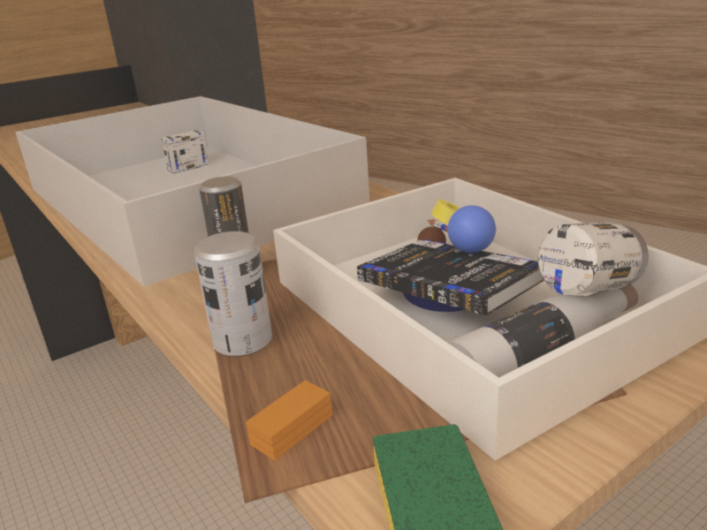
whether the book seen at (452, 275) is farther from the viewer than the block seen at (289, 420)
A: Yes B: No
A
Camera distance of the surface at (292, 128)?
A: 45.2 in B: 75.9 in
A
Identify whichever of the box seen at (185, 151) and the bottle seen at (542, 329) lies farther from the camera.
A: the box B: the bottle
A
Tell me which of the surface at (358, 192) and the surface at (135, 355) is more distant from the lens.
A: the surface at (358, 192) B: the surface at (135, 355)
B
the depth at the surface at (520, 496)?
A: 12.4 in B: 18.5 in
B
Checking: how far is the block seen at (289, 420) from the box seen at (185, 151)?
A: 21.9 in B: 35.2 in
B
